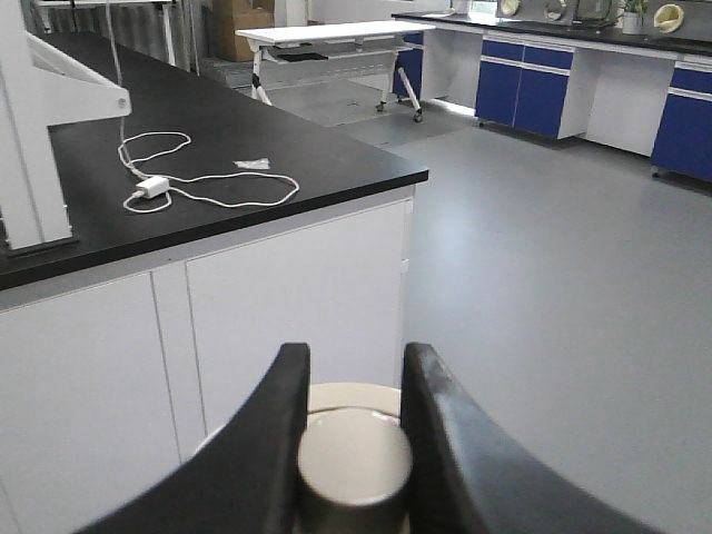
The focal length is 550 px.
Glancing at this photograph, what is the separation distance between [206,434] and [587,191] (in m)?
2.745

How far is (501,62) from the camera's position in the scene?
4093 millimetres

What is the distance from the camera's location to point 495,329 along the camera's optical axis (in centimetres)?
198.3

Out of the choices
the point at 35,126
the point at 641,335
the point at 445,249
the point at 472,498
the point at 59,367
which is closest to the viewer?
the point at 472,498

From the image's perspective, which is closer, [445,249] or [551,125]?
[445,249]

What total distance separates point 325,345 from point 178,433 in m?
0.349

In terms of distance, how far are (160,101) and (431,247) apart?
1353mm

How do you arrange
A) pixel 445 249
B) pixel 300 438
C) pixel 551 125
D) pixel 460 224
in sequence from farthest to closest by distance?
pixel 551 125 → pixel 460 224 → pixel 445 249 → pixel 300 438

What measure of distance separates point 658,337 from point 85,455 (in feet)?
5.948

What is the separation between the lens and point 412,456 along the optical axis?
0.094 m

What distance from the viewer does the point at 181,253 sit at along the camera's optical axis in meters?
0.937

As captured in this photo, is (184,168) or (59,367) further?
(184,168)

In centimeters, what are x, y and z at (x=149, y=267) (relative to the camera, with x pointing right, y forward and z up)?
(-33.9, 91.4, -3.4)

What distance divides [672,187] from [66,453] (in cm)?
339.8

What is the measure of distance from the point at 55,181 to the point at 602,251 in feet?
7.662

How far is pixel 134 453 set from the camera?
104.7cm

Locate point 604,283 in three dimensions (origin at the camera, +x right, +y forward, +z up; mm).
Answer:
(1029, 2282, -149)

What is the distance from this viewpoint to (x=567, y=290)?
2.227 metres

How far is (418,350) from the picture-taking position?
11.4cm

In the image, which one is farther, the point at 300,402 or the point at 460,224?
the point at 460,224

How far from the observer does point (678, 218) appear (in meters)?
2.881

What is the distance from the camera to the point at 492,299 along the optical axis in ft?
7.101

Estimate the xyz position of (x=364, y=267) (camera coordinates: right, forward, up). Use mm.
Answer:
(21, 1210, -45)
